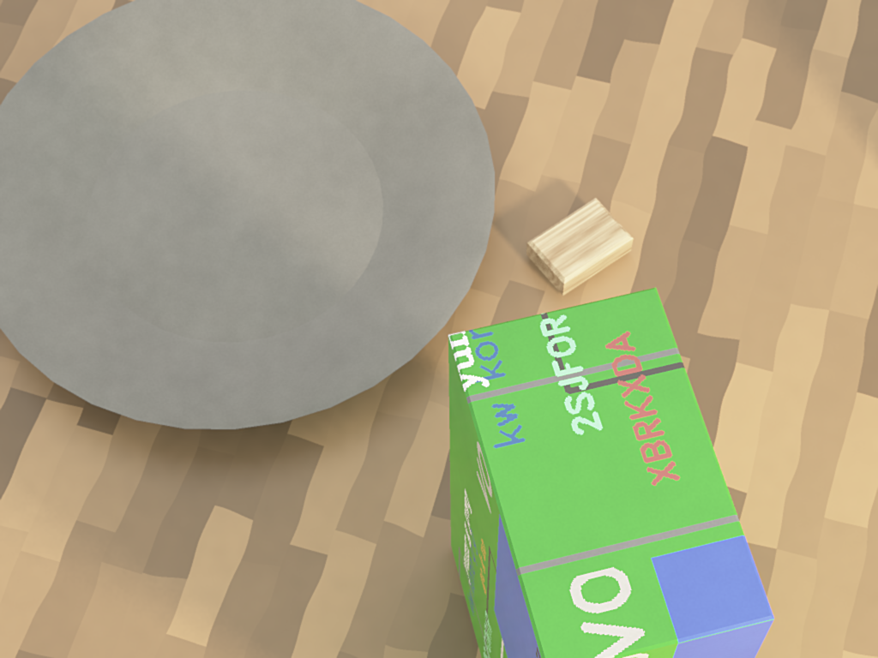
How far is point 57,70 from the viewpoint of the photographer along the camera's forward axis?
0.70 m

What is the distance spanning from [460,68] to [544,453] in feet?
0.97

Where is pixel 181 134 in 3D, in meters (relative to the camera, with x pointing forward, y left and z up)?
(0.702, 0.104, 0.078)

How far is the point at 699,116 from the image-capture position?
0.71 m

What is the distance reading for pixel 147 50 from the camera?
2.330 ft

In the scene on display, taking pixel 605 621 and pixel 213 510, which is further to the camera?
pixel 213 510

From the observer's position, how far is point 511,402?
46.8cm

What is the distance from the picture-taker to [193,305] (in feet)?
2.18

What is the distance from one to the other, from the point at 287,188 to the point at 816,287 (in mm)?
210

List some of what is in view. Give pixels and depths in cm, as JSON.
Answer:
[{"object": "plate", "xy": [237, 207], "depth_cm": 68.6}]

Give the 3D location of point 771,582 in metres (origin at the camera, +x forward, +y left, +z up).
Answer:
(0.616, -0.117, -0.090)

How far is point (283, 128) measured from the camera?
0.70 meters

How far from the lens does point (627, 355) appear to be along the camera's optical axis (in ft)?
1.55

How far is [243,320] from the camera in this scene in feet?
2.17

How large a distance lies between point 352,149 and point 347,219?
0.03 metres

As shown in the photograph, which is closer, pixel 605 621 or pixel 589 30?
pixel 605 621

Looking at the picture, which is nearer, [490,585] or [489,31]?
[490,585]

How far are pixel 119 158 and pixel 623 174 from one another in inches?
7.95
